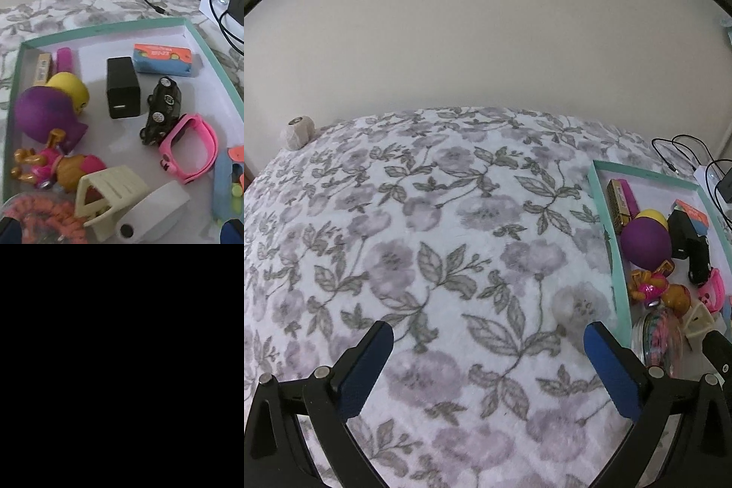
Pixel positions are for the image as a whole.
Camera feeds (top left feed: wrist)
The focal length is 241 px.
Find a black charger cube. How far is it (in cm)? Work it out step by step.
Position in the image: (123, 93)
Opposite edges: (106, 89), (139, 85)
Size in the image = √((139 - 106)² + (89 - 85)²) = 33 px
Actual size ≈ 2.9 cm
Distance from the camera = focal length · actual size / size in the image = 241 · 2.9 / 33 = 21.2 cm
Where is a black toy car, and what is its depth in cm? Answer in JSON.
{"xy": [162, 108], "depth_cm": 20.7}
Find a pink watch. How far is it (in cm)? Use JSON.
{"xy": [189, 147], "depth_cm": 21.9}
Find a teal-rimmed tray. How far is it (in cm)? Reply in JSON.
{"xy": [232, 94], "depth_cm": 22.3}
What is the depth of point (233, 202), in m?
0.176
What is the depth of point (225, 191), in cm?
18.1
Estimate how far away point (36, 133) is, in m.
0.195
